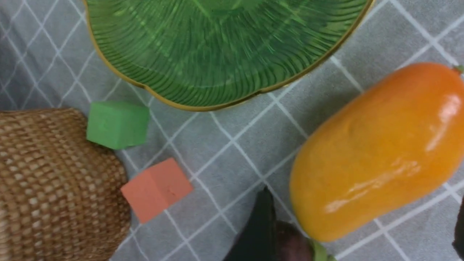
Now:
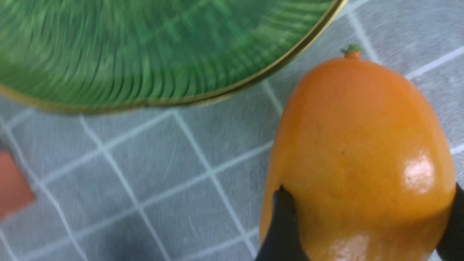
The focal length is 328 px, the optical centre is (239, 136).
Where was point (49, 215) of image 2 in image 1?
[203, 197]
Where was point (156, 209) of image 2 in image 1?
[276, 178]
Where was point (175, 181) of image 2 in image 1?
[286, 153]
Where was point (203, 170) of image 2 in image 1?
[303, 139]
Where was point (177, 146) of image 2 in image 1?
[284, 127]
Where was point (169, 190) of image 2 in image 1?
[283, 161]
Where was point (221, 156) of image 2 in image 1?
[317, 126]
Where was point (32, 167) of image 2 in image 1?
[189, 164]
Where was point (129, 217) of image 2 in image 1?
[257, 187]
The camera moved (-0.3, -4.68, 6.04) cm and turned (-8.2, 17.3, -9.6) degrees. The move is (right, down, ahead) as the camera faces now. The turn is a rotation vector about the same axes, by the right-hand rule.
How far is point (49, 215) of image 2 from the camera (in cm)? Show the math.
Match in image 1: (203, 197)
Lens distortion: small
Without the rotation = (203, 197) rotated by (8.2, -17.3, 9.6) degrees = (91, 136)
Shift in y = 136 − 215 = -79 px
Pixels from centre = 136 − 136 = 0 px
Depth = (focal length × move down − pixels from centre × move ahead) / shift = (328 × (-4.68) − 0 × 6.04) / (-79) = (-1535.04 − 0) / (-79) = -1535.04 / (-79) = 19.4 cm
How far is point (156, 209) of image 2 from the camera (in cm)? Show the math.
Match in image 1: (276, 178)
Lens distortion: small
Without the rotation = (276, 178) rotated by (8.2, -17.3, 9.6) degrees = (173, 128)
Shift in y = 128 − 209 = -81 px
Pixels from centre = 128 − 136 = -8 px
Depth = (focal length × move down − pixels from centre × move ahead) / shift = (328 × (-4.68) − (-8) × 6.04) / (-81) = (-1535.04 − (-48.32)) / (-81) = -1486.72 / (-81) = 18.4 cm
